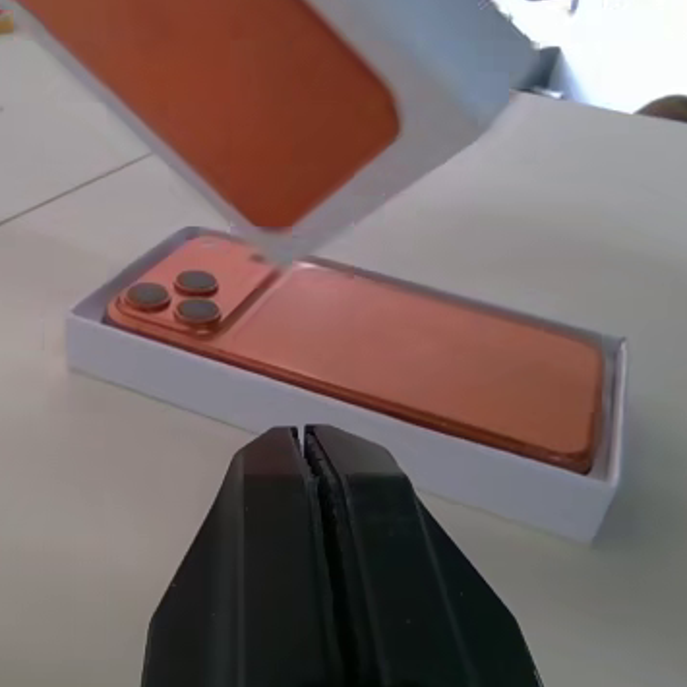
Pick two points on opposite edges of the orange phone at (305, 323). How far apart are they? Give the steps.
Actual size: about 15.5 cm
Edge pixels: (141, 276), (600, 410)
Size in pixels = sqrt((600 - 141)^2 + (410 - 276)^2) = 478 px
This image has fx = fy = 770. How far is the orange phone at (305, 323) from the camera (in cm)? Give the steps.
Depth = focal length * actual size / size in pixels = 770 * 15.5 / 478 = 25.0 cm
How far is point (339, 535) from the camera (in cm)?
7.0
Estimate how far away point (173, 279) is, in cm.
27.0
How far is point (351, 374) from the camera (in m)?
0.232
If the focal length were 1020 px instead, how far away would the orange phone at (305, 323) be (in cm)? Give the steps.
Depth = focal length * actual size / size in pixels = 1020 * 15.5 / 478 = 33.1 cm
